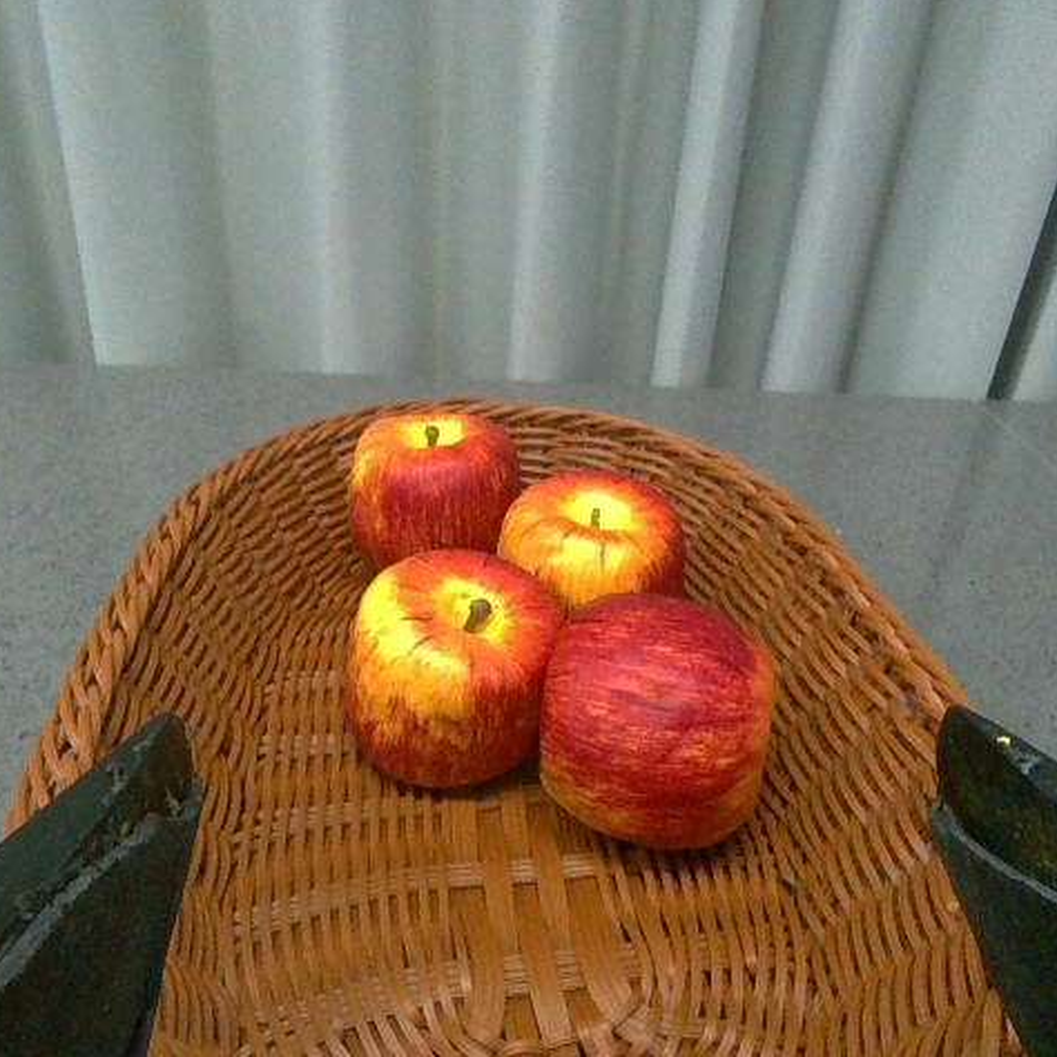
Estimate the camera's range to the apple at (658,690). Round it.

23cm.

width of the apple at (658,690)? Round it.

6cm.

